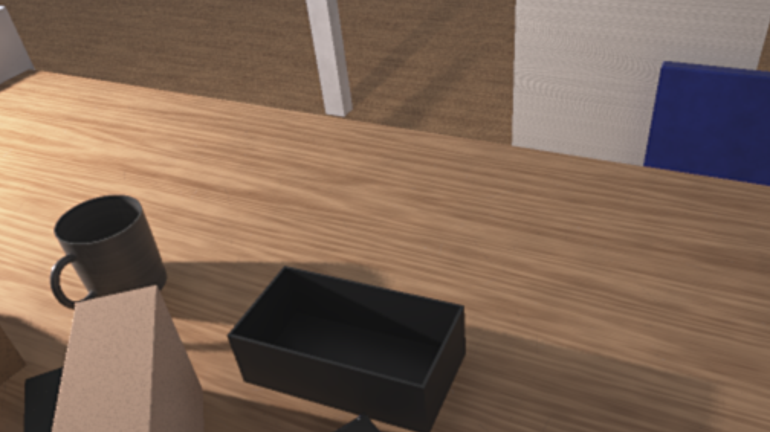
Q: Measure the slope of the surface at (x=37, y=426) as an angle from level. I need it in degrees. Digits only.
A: 0
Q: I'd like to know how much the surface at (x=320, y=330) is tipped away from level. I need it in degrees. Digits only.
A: 0
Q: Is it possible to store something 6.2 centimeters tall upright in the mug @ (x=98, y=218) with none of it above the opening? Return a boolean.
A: True
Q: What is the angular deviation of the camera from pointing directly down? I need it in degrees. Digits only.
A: 55
